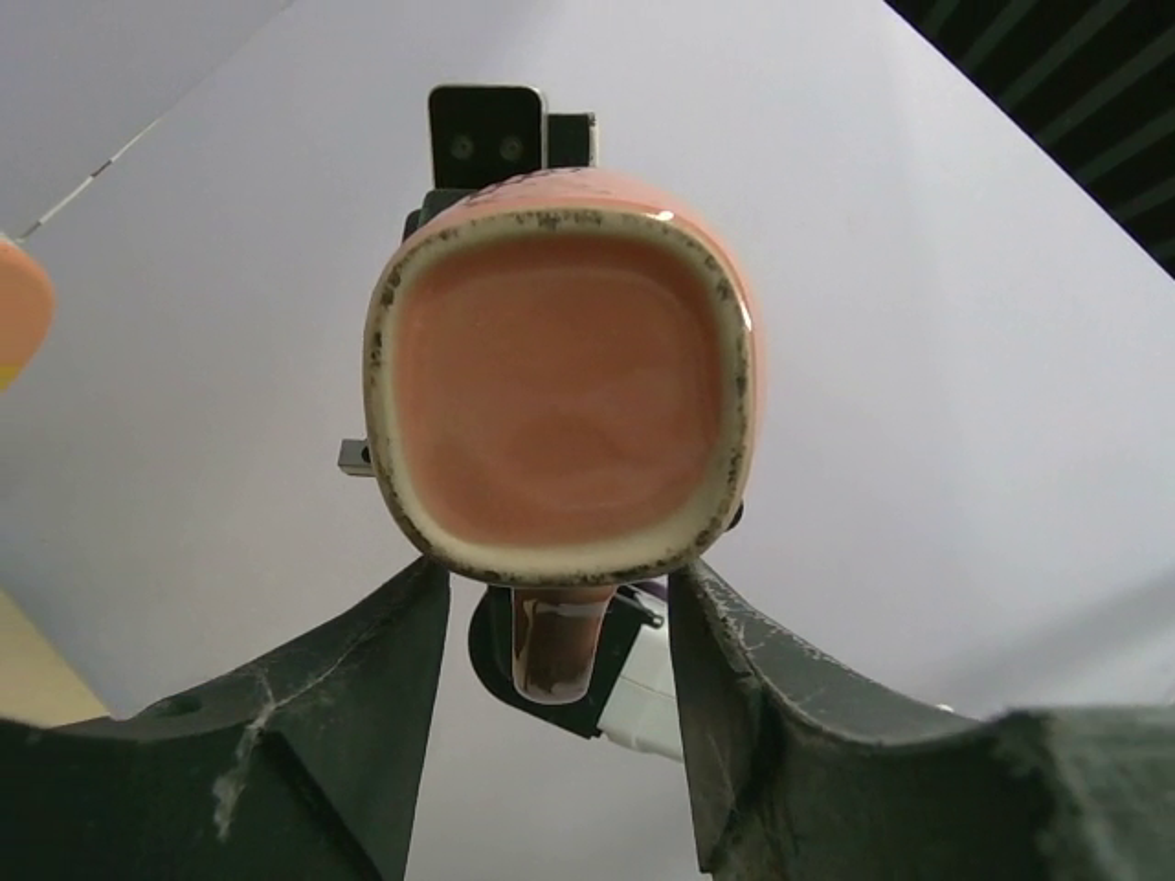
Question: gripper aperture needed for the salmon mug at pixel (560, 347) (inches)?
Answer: 1.9 inches

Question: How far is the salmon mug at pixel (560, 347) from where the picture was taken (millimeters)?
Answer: 81 millimeters

